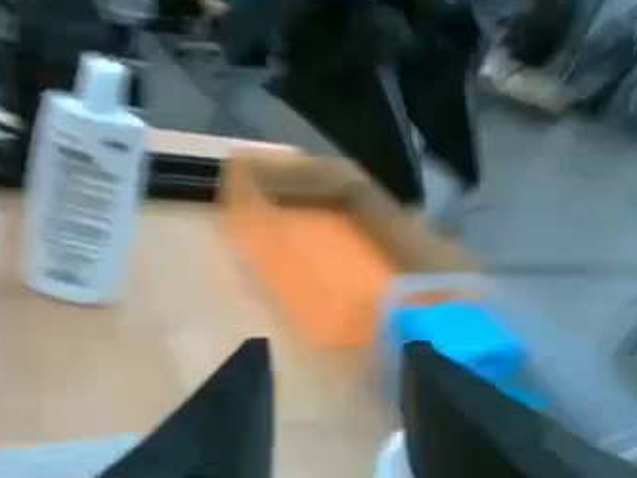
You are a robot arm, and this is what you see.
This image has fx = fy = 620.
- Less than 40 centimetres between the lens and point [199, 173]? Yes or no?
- no
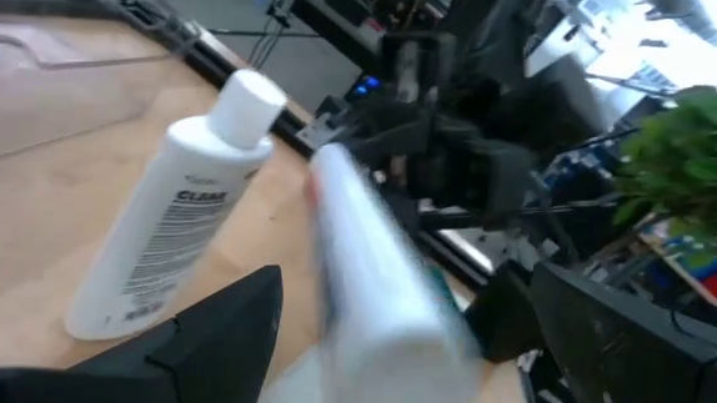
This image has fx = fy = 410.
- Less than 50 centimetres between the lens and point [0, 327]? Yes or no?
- yes
